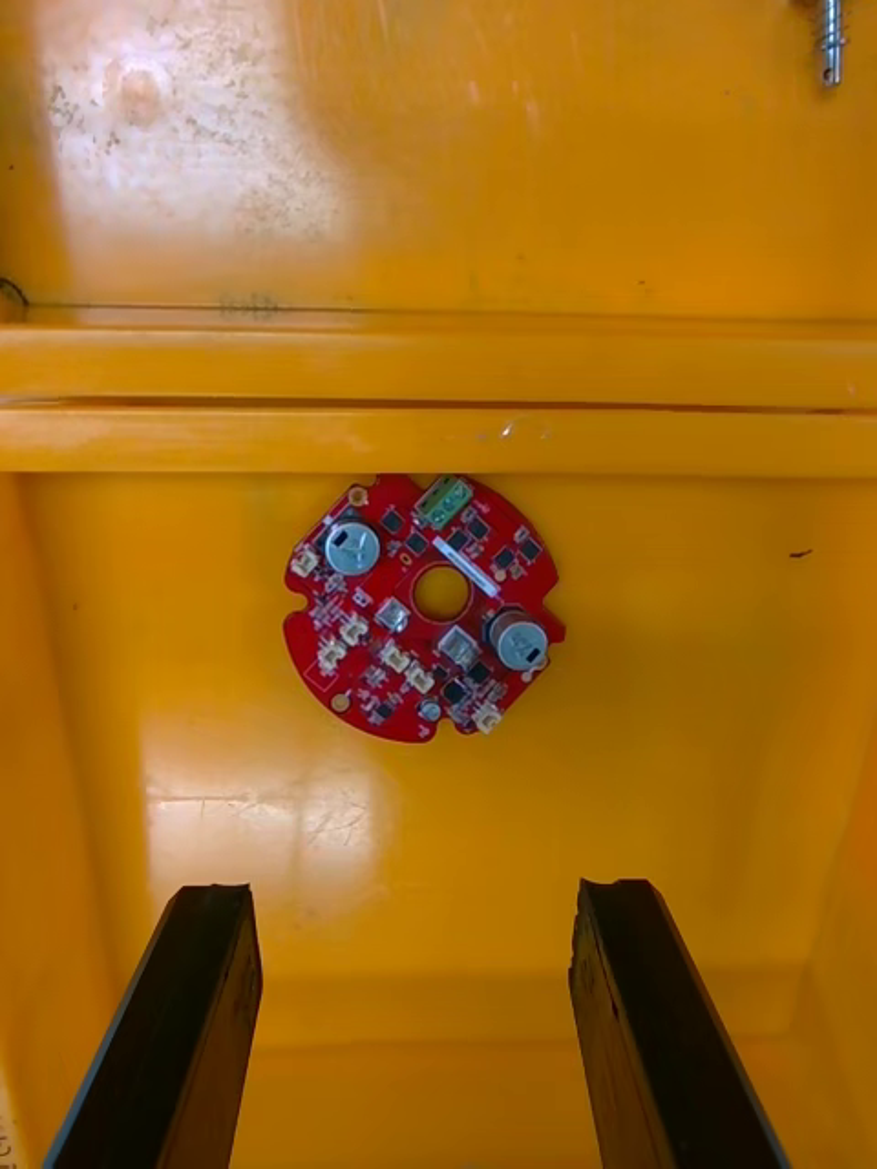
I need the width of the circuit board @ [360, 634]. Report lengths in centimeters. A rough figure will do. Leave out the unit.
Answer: 9
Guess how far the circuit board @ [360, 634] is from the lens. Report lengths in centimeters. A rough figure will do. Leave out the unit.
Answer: 24
